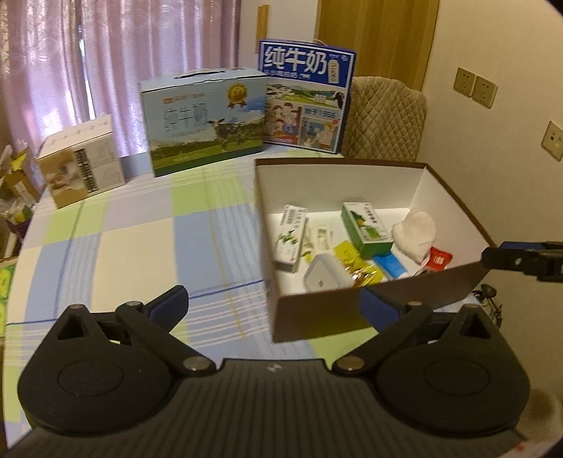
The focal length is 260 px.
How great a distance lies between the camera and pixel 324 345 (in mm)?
311

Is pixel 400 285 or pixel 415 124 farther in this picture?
pixel 415 124

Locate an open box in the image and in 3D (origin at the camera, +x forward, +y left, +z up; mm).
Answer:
(337, 163), at (430, -108, 104)

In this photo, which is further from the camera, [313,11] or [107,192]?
[313,11]

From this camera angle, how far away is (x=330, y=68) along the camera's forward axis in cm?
52.4

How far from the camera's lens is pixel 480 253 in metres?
0.33

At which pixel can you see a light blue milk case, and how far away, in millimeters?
(207, 120), 522 millimeters

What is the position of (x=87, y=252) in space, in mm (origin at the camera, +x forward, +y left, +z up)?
(379, 332, -50)

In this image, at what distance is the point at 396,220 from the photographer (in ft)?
1.64

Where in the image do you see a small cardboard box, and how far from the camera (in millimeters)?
(80, 162), 423 millimeters

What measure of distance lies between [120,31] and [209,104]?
1054 mm

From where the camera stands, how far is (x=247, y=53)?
42.66 inches

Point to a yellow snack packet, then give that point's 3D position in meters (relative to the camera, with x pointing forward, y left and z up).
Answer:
[355, 261], at (0.385, -0.123, -0.056)

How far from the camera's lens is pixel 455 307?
0.35 meters

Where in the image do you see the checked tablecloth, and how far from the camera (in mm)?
(133, 247), 402 mm

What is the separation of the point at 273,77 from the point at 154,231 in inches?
17.37

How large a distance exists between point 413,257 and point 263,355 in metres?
0.30

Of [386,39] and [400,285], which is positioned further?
[386,39]

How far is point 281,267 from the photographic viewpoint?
0.39 meters

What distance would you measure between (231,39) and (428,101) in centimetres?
102.2

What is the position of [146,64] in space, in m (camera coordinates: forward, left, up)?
(1.102, 0.690, 0.862)

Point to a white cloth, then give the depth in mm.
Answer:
[415,233], 420 mm

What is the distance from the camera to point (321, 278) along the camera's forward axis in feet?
1.12
